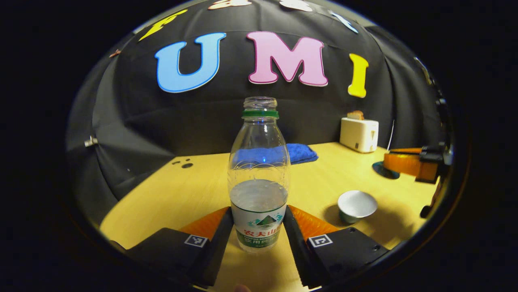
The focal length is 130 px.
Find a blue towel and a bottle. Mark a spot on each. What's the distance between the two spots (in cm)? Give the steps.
Blue towel: pixel (302, 155), depth ≈ 46.9 cm
Bottle: pixel (260, 156), depth ≈ 9.5 cm
Gap across the image ≈ 17.0 cm
Depth gap = 46.9 - 9.5 = 37.4 cm
Straight-line distance = √(gap across the image² + depth gap²) = √(17.0² + 37.4²) = 41.1 cm
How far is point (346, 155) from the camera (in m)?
0.48
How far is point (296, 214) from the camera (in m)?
0.11
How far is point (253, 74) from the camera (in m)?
0.42
